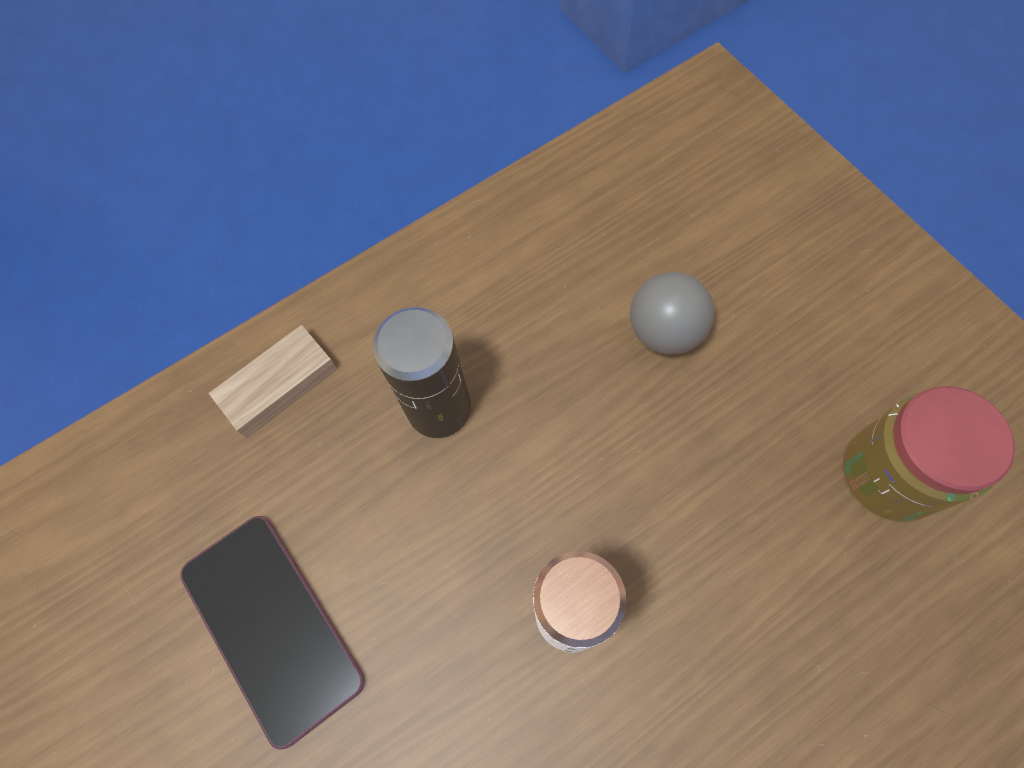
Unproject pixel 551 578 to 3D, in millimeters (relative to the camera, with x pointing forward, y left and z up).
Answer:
(409, -23, -111)

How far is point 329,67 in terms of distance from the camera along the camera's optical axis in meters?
1.529

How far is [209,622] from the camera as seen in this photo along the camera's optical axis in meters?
0.530

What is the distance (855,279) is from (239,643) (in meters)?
0.578

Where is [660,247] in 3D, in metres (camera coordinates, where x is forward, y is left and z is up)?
(0.641, -0.133, 0.122)

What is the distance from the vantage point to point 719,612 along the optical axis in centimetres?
52.6

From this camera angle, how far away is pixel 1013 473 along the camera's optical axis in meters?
0.554

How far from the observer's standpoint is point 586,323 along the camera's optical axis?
0.616m

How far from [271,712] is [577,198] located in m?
0.491

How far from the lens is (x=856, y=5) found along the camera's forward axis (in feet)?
5.029

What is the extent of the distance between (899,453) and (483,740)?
34.4 centimetres

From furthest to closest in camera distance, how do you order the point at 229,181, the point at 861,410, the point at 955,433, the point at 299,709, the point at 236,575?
the point at 229,181 → the point at 861,410 → the point at 236,575 → the point at 299,709 → the point at 955,433

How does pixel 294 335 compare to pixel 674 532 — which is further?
pixel 294 335

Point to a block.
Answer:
(273, 382)

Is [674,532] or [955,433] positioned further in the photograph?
[674,532]

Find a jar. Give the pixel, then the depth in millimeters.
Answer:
[929,454], 463 millimeters

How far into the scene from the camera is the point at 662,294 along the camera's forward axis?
551mm

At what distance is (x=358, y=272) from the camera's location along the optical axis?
25.37 inches

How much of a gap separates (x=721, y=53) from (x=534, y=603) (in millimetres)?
588
